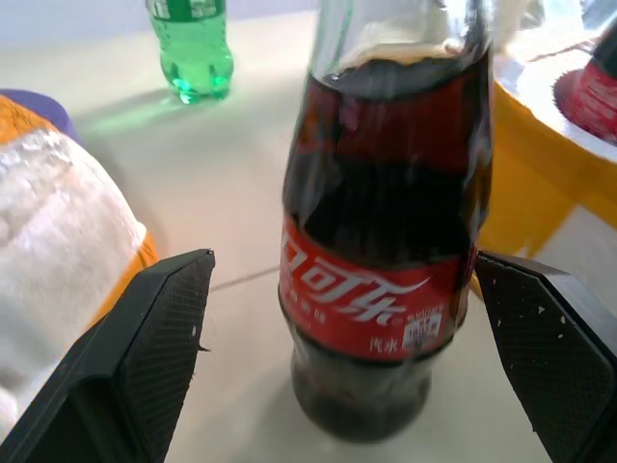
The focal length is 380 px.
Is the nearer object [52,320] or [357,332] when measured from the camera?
[357,332]

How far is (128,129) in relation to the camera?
0.298 meters

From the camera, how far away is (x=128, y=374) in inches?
2.31

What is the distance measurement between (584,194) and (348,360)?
0.100 m

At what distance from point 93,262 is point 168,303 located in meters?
0.089

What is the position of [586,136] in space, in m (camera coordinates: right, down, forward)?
(0.093, -0.032, 0.125)

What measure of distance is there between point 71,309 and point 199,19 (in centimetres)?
22.4

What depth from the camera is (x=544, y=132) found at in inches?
5.12

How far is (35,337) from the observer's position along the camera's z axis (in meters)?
0.125

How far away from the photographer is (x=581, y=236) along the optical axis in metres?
0.135

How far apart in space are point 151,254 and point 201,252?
0.317ft

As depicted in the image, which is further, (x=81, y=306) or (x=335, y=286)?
(x=81, y=306)

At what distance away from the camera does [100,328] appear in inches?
2.51

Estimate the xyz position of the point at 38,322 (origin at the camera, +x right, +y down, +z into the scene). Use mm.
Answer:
(-90, 30, 125)

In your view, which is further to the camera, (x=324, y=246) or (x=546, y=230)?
(x=546, y=230)

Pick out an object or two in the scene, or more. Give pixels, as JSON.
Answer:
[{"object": "glossy glass cola bottle", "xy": [386, 241]}]

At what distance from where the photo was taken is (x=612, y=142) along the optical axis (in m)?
0.130

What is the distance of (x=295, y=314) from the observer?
4.08 inches
